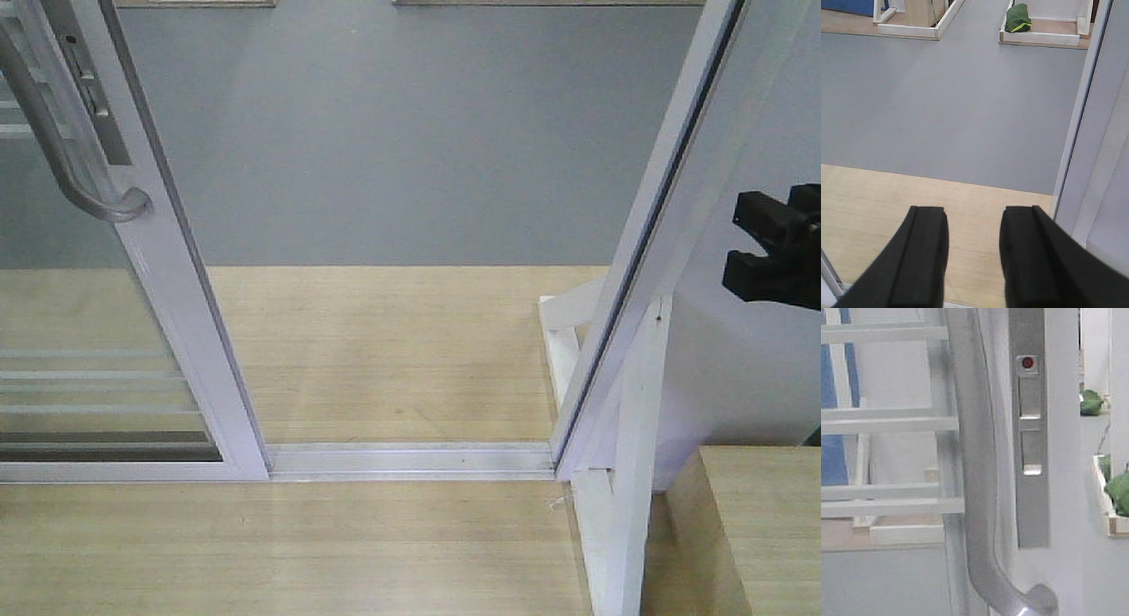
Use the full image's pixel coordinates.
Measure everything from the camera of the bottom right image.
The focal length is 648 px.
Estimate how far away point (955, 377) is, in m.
0.437
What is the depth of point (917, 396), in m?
0.491
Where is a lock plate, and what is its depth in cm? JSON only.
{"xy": [1032, 402], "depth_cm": 48.8}
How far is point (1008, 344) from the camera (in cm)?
47.2
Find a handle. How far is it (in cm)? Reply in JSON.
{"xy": [975, 431], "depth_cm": 43.9}
